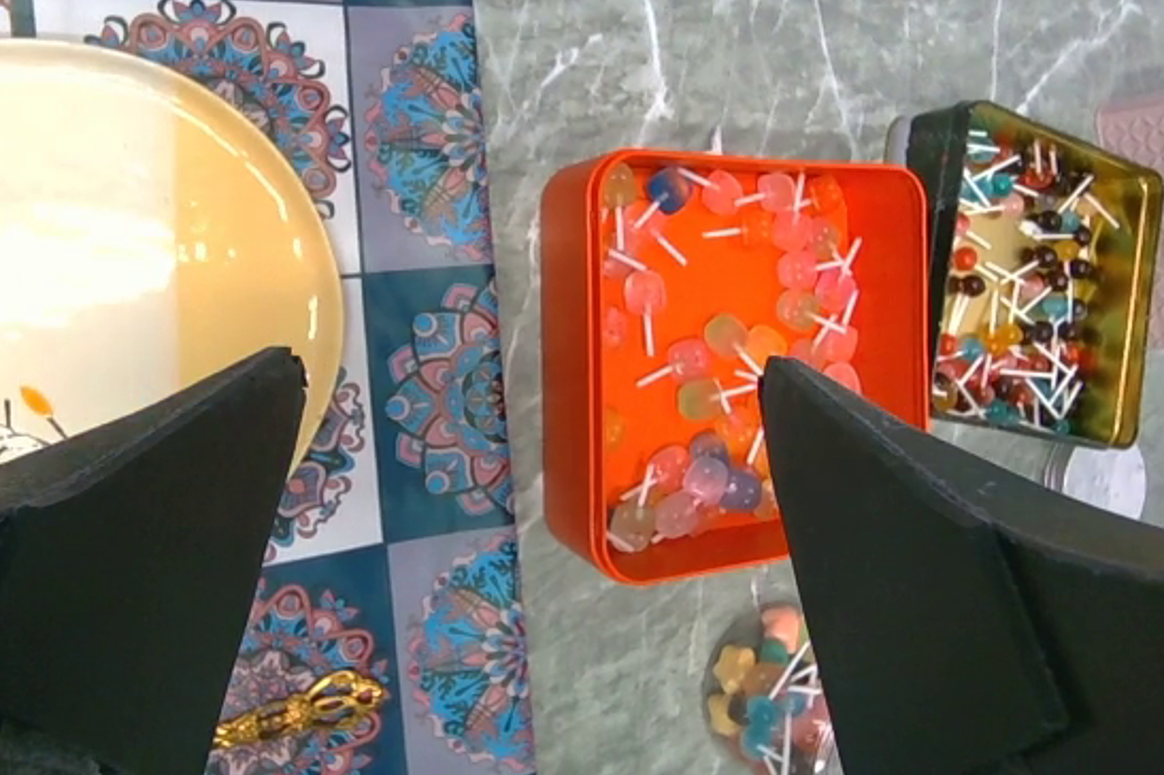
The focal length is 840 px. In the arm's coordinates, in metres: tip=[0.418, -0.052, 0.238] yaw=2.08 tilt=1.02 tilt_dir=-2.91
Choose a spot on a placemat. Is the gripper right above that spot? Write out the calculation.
Placemat: at (388, 580)
Going straight down, the gripper lands at: (341, 351)
Gap right in the picture: about 0.026 m
Gap up in the picture: about -0.099 m
Picture right, in the arm's axes = (cos(yaw), sin(yaw)) = (cos(2.08), sin(2.08)) = (-0.487, 0.873)
Picture up, in the arm's axes = (-sin(yaw), cos(yaw)) = (-0.873, -0.487)
Move = gap right * picture right + gap up * picture up = 0.026 * (-0.487, 0.873) + (-0.099) * (-0.873, -0.487) = (0.074, 0.071) m
Target = tip + move = (0.418, -0.052) + (0.074, 0.071) = (0.492, 0.019) m
Length of the move = sqrt(0.074^2 + 0.071^2) = 0.103 m
Lined up (within 0.02 m)? 0.103 >= 0.02, so no
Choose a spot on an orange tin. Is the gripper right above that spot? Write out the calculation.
Orange tin: at (592, 377)
Going straight down, the gripper lands at: (341, 351)
Gap right in the picture: about 0.097 m
Gap up in the picture: about -0.009 m
Picture right, in the arm's axes = (cos(yaw), sin(yaw)) = (cos(2.08), sin(2.08)) = (-0.487, 0.873)
Picture up, in the arm's axes = (-sin(yaw), cos(yaw)) = (-0.873, -0.487)
Move = gap right * picture right + gap up * picture up = 0.097 * (-0.487, 0.873) + (-0.009) * (-0.873, -0.487) = (-0.039, 0.089) m
Target = tip + move = (0.418, -0.052) + (-0.039, 0.089) = (0.379, 0.037) m
Length of the move = sqrt((-0.039)^2 + 0.089^2) = 0.097 m
Lined up (within 0.02 m)? 0.097 >= 0.02, so no
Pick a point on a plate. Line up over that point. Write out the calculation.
Plate: at (101, 237)
Going straight down, the gripper lands at: (341, 351)
Gap right in the picture: about -0.090 m
Gap up in the picture: about 0.041 m
Picture right, in the arm's axes = (cos(yaw), sin(yaw)) = (cos(2.08), sin(2.08)) = (-0.487, 0.873)
Picture up, in the arm's axes = (-sin(yaw), cos(yaw)) = (-0.873, -0.487)
Move = gap right * picture right + gap up * picture up = -0.090 * (-0.487, 0.873) + 0.041 * (-0.873, -0.487) = (0.008, -0.099) m
Target = tip + move = (0.418, -0.052) + (0.008, -0.099) = (0.426, -0.151) m
Length of the move = sqrt(0.008^2 + (-0.099)^2) = 0.099 m
Already lined up (within 0.02 m)? 0.099 >= 0.02, so no
